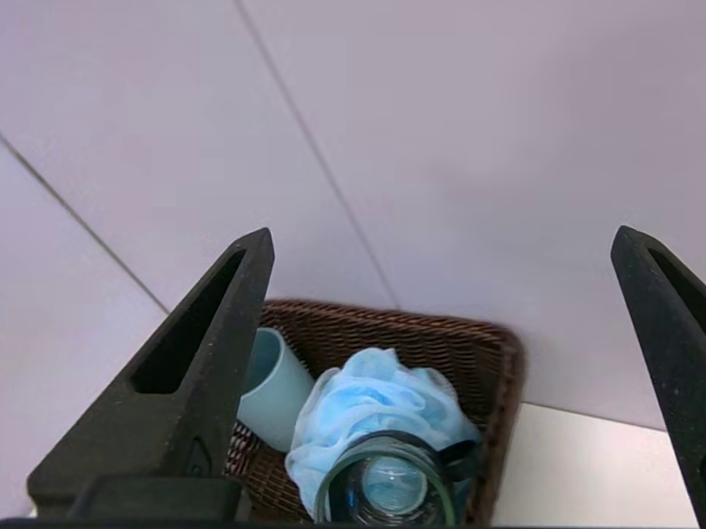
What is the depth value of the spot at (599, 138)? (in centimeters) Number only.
22.4
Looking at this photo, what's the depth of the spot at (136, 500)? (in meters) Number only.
0.064
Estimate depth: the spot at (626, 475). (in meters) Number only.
0.336
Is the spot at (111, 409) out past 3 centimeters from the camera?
Yes
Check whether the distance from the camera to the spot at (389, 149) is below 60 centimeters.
Yes
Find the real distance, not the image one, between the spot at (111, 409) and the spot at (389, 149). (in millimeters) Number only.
237
